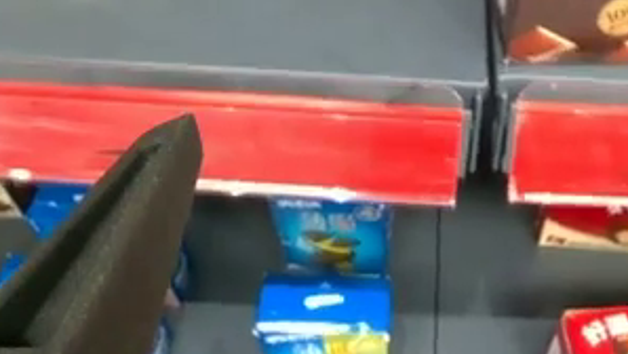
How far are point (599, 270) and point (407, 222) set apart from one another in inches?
7.62

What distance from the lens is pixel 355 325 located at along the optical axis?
506 millimetres

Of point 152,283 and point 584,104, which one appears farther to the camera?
point 584,104

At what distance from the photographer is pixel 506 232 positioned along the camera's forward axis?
67.0 centimetres

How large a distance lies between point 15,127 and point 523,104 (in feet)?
0.663

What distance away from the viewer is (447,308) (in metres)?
0.633

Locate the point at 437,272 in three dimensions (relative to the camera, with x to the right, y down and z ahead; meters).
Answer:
(0.119, 0.092, 0.654)

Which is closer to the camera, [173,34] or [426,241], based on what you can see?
[173,34]

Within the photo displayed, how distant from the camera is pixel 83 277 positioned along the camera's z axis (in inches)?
3.59

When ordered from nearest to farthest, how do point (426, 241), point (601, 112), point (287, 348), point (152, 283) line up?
point (152, 283)
point (601, 112)
point (287, 348)
point (426, 241)

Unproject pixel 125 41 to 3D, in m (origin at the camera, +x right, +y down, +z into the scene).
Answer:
(-0.075, -0.056, 0.293)

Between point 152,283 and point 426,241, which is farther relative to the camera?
point 426,241

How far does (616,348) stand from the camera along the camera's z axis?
1.608ft

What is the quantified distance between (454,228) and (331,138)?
0.433m

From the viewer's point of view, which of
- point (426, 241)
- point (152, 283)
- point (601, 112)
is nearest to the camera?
point (152, 283)

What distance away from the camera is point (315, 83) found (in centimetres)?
27.3

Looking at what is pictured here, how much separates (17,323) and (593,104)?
8.54 inches

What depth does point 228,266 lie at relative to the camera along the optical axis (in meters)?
0.663

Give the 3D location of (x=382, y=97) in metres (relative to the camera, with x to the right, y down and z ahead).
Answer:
(0.027, -0.031, 0.269)

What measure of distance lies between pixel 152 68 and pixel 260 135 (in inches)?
1.97

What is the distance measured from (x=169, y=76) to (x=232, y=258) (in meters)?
0.402

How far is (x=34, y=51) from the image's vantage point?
293 mm

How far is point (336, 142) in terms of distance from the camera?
0.273 meters
